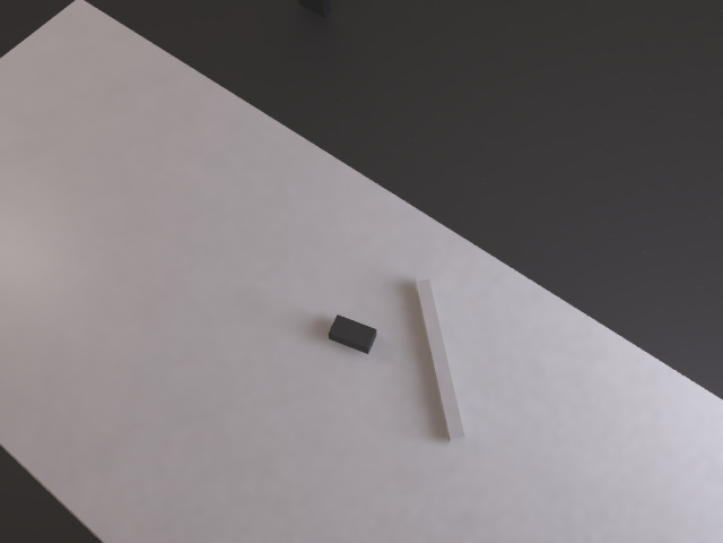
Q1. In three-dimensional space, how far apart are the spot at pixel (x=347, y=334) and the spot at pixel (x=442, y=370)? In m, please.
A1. 0.12

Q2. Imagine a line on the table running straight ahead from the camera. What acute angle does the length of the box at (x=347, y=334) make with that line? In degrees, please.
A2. 65

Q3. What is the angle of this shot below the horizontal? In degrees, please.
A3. 63

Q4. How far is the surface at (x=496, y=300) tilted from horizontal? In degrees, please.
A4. 0

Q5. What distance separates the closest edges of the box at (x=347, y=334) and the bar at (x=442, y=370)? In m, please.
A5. 0.06

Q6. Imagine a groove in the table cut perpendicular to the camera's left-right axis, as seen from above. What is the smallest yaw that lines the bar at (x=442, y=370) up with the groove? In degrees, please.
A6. 6

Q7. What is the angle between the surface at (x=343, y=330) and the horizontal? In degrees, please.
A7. 0

